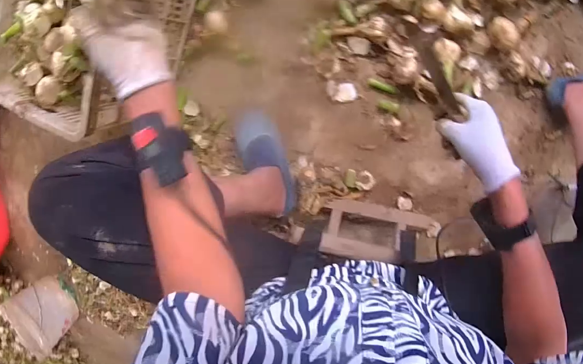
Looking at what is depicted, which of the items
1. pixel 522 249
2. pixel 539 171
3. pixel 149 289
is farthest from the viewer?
pixel 539 171

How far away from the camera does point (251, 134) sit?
652 millimetres

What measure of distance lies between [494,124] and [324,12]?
0.375 metres

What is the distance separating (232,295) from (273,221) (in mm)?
419

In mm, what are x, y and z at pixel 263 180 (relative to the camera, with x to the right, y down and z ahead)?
(-49, -3, 590)

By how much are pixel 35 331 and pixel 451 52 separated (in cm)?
145.0

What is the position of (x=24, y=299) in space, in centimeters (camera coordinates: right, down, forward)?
(-92.7, 42.8, 83.6)

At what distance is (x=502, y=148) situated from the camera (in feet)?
1.090

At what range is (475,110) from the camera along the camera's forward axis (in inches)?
13.45

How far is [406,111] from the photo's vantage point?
0.628 metres

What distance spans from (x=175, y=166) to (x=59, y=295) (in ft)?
3.629

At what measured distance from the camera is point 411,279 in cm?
41.4

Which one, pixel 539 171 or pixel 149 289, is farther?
pixel 539 171

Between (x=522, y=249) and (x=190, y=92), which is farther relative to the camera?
(x=190, y=92)

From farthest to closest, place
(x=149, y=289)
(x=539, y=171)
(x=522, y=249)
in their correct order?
(x=539, y=171)
(x=149, y=289)
(x=522, y=249)

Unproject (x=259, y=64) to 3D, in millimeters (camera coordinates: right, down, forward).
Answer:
(-63, -239, 644)

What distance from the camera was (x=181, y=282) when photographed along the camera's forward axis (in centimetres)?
31.5

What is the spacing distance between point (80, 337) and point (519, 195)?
1592mm

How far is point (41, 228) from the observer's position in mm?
324

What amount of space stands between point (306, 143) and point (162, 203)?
0.403 m

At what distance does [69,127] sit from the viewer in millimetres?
460

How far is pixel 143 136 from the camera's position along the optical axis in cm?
28.0
